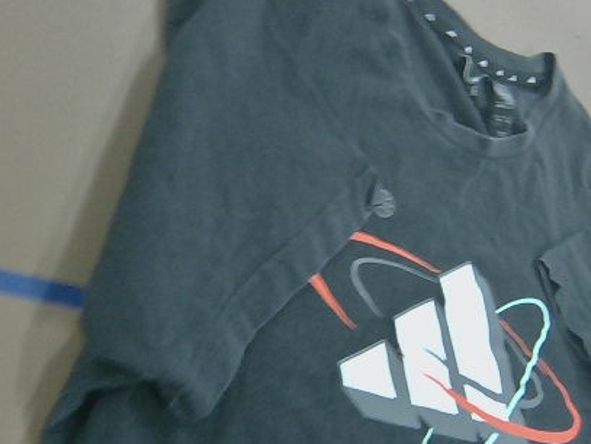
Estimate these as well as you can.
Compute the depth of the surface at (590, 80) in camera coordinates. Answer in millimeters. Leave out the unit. 614
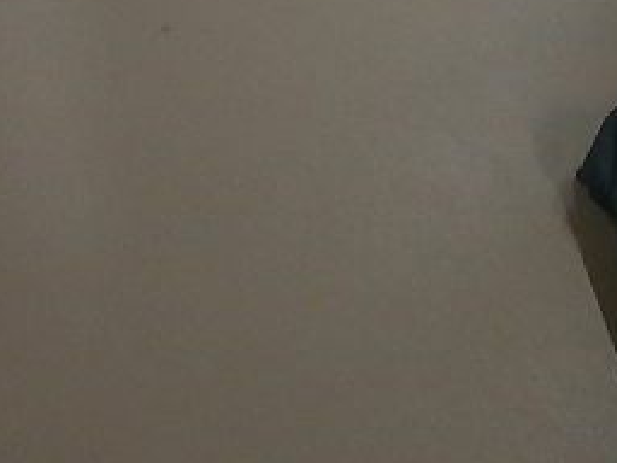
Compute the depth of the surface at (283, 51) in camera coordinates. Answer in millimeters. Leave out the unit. 398
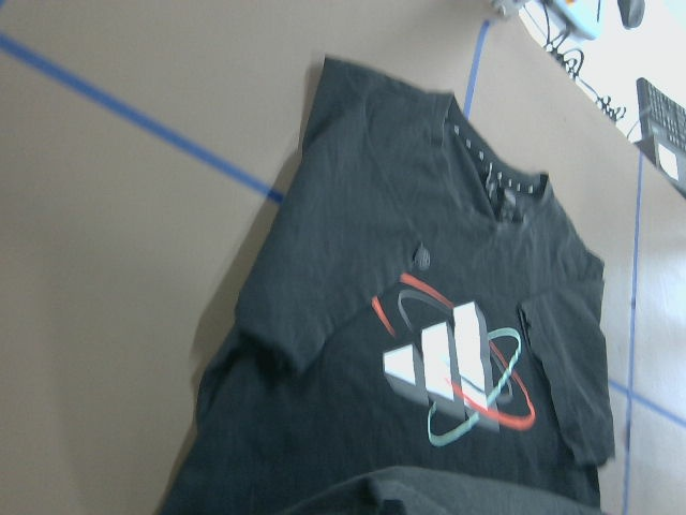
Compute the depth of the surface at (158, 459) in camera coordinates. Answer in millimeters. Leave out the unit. 317
